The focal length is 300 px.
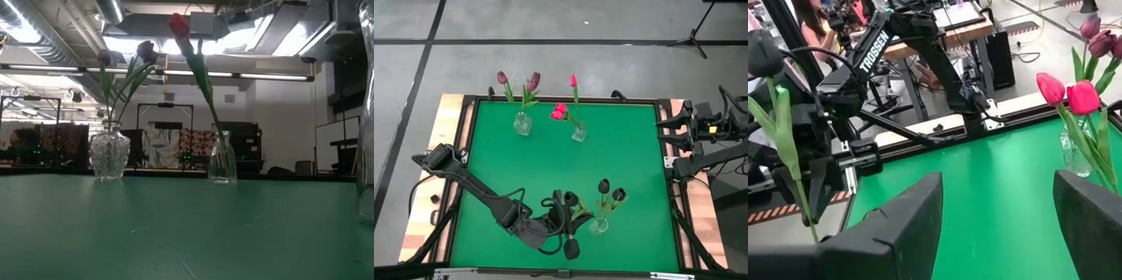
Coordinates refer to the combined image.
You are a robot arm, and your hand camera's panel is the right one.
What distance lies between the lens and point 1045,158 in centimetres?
74.9

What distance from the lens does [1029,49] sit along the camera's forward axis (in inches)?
139.37

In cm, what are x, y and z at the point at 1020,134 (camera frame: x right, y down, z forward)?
(25.5, -1.8, 86.7)

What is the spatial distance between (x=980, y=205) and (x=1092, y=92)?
1.309 ft

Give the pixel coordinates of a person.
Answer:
(812,13)

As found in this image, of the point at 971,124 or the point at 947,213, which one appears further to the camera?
the point at 971,124

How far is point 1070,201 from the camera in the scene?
8.9 cm

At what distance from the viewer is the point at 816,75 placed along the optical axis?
801mm

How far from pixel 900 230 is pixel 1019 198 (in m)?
0.645

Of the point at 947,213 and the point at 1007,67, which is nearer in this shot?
the point at 947,213

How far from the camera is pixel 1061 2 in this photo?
4.803m

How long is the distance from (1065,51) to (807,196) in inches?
135.31

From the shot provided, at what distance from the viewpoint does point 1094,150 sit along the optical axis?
38.6cm

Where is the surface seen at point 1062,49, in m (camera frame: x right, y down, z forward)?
(1.479, -1.057, 3.297)

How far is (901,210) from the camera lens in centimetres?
7.5

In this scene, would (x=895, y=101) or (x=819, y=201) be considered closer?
(x=819, y=201)

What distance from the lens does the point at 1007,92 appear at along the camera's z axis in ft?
9.288

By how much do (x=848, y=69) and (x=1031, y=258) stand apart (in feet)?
1.551
